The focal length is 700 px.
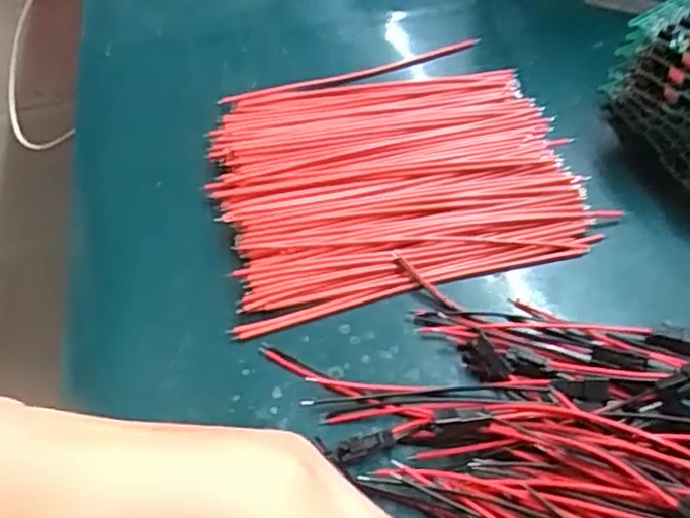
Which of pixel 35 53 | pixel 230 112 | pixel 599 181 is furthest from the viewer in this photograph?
pixel 35 53

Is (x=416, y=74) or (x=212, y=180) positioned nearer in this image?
(x=212, y=180)

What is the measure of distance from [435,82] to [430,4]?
0.074 m

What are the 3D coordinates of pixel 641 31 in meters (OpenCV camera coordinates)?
(0.125, -0.095, 0.295)

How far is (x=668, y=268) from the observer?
27.9cm

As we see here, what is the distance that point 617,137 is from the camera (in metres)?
0.334

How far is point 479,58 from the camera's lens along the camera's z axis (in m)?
0.370

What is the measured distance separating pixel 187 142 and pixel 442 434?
189mm

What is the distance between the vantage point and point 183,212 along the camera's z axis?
305 millimetres

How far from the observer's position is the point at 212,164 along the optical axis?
1.046ft

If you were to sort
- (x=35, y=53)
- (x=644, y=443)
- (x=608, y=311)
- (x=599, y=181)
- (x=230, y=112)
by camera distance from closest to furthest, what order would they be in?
(x=644, y=443) < (x=608, y=311) < (x=599, y=181) < (x=230, y=112) < (x=35, y=53)

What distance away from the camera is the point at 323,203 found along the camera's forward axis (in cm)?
29.7

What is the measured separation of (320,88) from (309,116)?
0.021 meters

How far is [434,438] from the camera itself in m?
0.233

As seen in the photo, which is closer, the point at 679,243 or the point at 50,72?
the point at 679,243

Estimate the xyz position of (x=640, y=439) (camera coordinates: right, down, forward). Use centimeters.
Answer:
(9.3, 5.7, 22.1)

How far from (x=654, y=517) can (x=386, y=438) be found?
0.083 metres

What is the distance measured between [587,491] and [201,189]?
19.5cm

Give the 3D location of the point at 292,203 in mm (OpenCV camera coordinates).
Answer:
(-22, -23, 298)

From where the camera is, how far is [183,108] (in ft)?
1.156

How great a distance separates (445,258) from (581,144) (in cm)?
9.3

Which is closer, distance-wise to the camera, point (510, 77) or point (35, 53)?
point (510, 77)

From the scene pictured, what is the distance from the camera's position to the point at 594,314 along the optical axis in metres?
0.265
